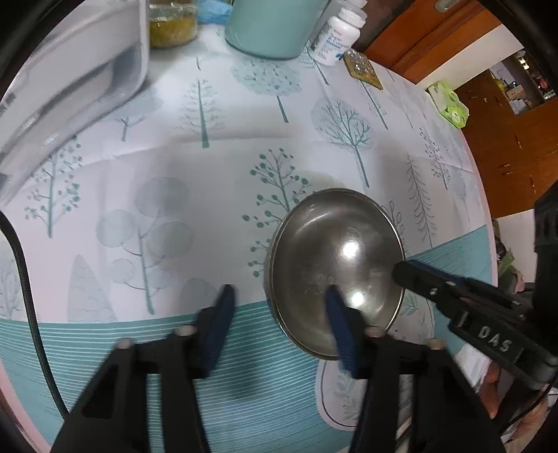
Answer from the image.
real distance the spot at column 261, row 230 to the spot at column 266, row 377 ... 11 cm
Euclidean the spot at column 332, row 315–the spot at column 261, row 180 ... 11 cm
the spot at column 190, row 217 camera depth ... 14 cm
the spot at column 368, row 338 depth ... 7 cm
